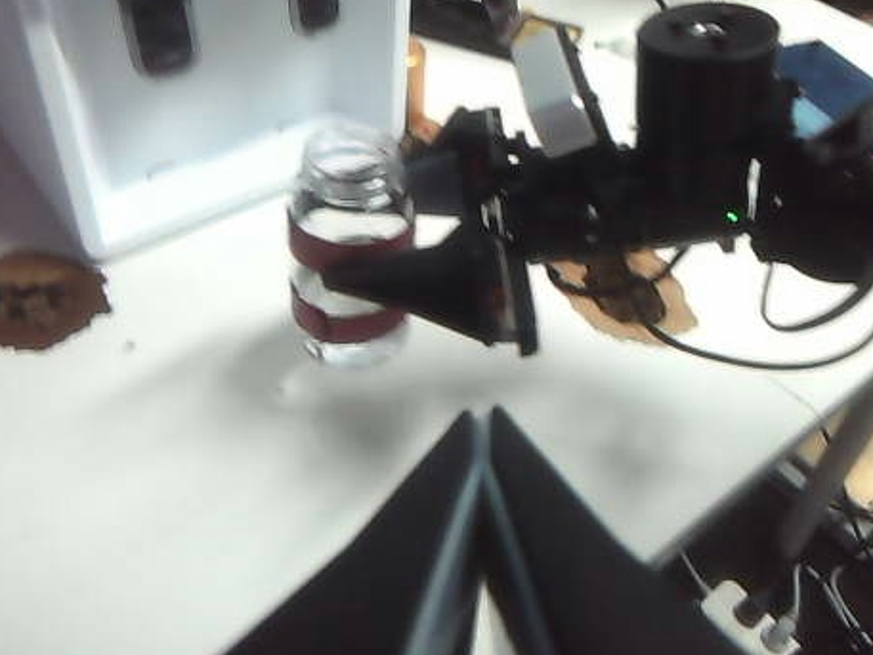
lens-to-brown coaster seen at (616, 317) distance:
58cm
